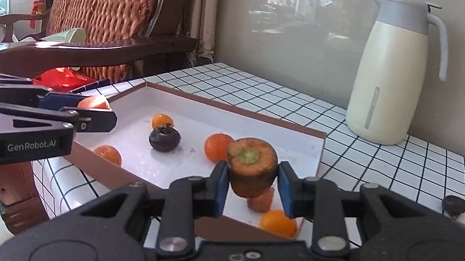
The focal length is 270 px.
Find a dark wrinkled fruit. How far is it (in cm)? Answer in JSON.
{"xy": [165, 138], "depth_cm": 35.5}
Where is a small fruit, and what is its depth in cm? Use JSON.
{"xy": [275, 222], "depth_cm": 23.5}
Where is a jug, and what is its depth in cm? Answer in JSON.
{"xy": [389, 79], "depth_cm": 41.9}
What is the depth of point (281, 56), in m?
0.717
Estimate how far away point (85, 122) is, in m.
0.169
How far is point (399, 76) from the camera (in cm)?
41.2
